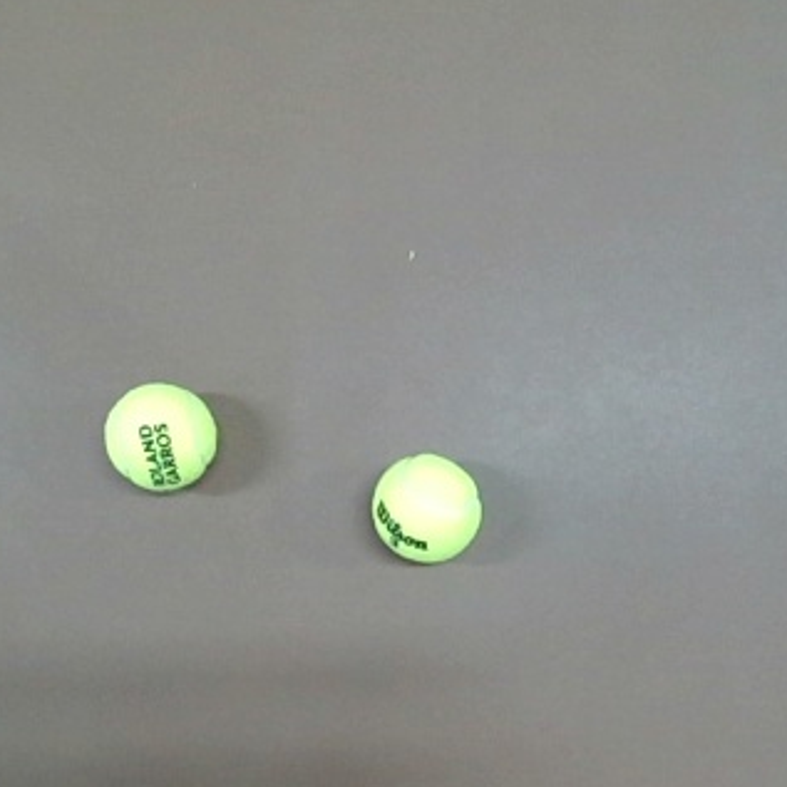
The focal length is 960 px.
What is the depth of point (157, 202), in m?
0.640
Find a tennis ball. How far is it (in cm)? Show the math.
Location: (160, 435)
Edges: (114, 406), (205, 466)
Apparent span = √((205 - 114)² + (466 - 406)²) = 109 px
Physical span ≈ 6.5 cm
Distance from the camera = focal length × physical span / apparent span = 960 × 6.5 / 109 = 57.2 cm
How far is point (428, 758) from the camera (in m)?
0.644
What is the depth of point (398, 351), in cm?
63.8
